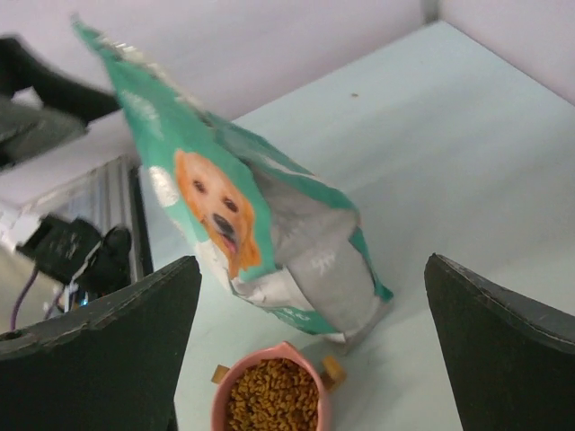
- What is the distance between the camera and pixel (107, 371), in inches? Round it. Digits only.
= 3
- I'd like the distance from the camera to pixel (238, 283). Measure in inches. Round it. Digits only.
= 13
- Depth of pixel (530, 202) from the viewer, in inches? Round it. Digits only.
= 20
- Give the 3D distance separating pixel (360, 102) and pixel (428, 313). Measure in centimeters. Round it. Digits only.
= 42
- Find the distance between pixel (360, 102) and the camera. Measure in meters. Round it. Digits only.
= 0.72
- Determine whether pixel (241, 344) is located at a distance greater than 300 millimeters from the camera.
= yes
